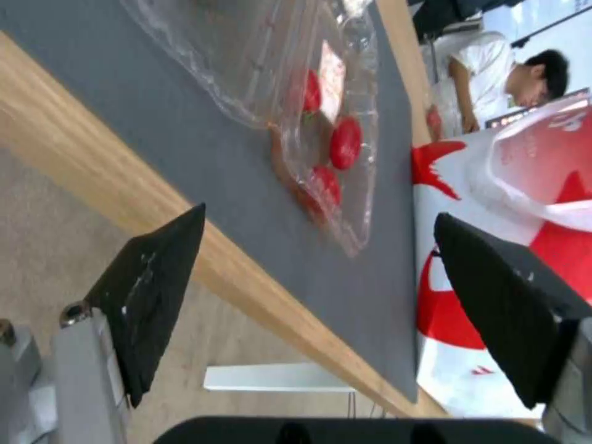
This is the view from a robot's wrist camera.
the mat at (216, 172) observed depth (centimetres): 15.3
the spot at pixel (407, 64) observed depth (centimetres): 59.4
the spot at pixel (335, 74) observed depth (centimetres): 28.8
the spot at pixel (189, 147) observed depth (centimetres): 14.2
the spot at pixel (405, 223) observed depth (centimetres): 42.3
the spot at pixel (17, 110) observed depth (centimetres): 9.3
